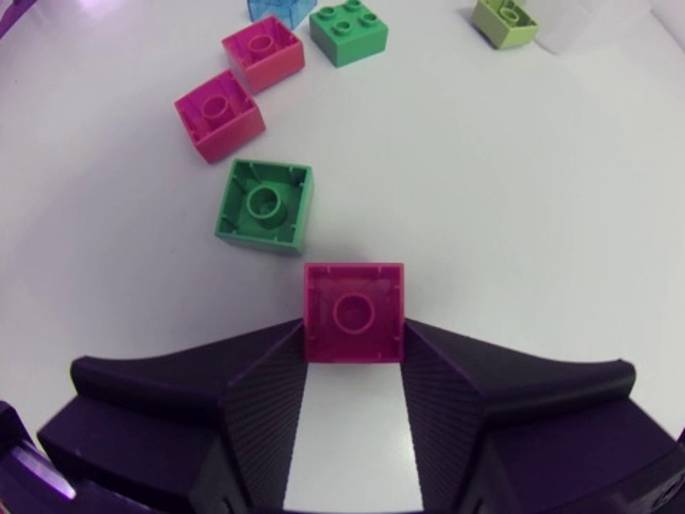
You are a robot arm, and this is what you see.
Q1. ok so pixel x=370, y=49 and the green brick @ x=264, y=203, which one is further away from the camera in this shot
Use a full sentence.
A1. Of pixel x=370, y=49 and the green brick @ x=264, y=203, the camera is farther from pixel x=370, y=49.

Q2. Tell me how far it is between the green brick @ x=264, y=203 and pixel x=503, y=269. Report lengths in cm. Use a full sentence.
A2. A straight line from the green brick @ x=264, y=203 to pixel x=503, y=269 would be 10.8 cm long.

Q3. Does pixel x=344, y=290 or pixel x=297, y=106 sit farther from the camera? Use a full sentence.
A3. In terms of distance to the camera, between pixel x=344, y=290 and pixel x=297, y=106 the larger belongs to pixel x=297, y=106.

